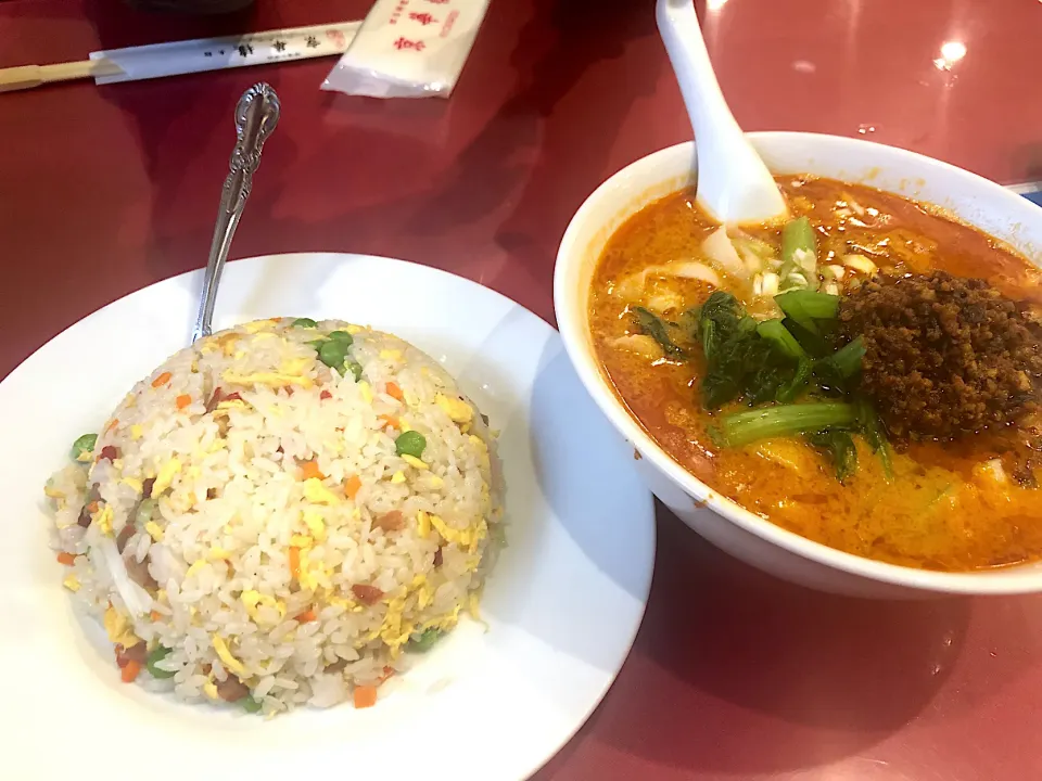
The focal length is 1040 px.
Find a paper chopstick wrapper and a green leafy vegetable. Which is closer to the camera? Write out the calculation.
Paper chopstick wrapper: at (227, 52), depth: about 56.0 cm
Green leafy vegetable: at (782, 421), depth: about 31.4 cm
Comparison: 31.4 < 56.0
Answer: green leafy vegetable
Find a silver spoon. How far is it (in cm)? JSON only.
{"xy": [236, 190], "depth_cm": 42.0}
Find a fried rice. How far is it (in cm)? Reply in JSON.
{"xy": [280, 516], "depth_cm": 33.6}
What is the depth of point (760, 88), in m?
0.575
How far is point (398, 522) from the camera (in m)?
0.348
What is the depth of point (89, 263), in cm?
45.9
